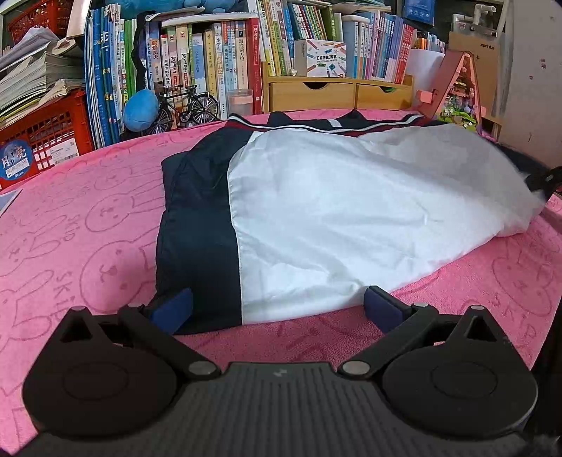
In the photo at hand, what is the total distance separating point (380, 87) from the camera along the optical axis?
2.030 feet

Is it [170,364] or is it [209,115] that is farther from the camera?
[209,115]

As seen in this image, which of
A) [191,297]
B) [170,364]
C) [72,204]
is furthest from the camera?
[72,204]

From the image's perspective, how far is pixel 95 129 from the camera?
363mm

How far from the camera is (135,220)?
0.216 m

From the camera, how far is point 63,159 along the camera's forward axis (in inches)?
13.45

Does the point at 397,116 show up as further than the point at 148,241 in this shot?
Yes

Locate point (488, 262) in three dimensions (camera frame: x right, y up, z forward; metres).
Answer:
(0.177, -0.029, 0.171)

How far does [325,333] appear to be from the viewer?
0.132 metres

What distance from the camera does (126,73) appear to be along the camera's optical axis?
352mm

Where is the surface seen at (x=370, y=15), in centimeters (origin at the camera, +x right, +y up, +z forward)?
(23.9, 56.8, 49.9)

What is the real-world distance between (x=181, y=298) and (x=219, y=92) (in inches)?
19.58

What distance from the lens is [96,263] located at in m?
0.169

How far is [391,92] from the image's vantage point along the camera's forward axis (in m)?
0.619

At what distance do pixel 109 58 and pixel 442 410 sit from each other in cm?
54.9

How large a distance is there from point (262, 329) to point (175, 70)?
0.502 metres

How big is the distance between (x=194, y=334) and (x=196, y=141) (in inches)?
13.12

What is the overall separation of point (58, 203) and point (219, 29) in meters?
0.434

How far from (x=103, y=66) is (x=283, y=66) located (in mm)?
402

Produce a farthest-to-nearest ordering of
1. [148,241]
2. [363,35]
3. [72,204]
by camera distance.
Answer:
[363,35] > [72,204] > [148,241]

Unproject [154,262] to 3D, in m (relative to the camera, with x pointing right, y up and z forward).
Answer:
(-0.091, -0.024, 0.173)

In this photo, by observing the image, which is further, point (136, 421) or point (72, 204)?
point (72, 204)

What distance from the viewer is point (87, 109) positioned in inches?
13.11
